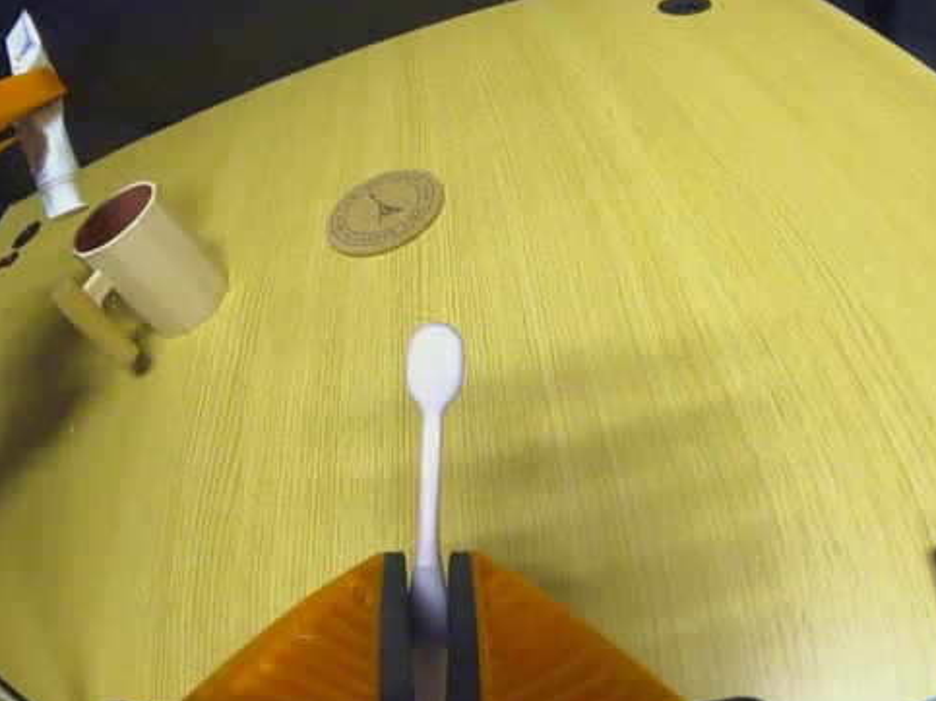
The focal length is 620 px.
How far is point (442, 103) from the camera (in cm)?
52.8
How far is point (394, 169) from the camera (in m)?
0.482
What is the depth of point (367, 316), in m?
0.377
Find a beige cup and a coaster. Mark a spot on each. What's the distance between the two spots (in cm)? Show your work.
Beige cup: pixel (154, 270), depth ≈ 40.2 cm
Coaster: pixel (386, 212), depth ≈ 44.2 cm
Offset in the image plane ≈ 16.5 cm
Depth offset = 44.2 - 40.2 = 4.0 cm
Total distance = √(offset in the image plane² + depth offset²) = √(16.5² + 4.0²) = 17.0 cm
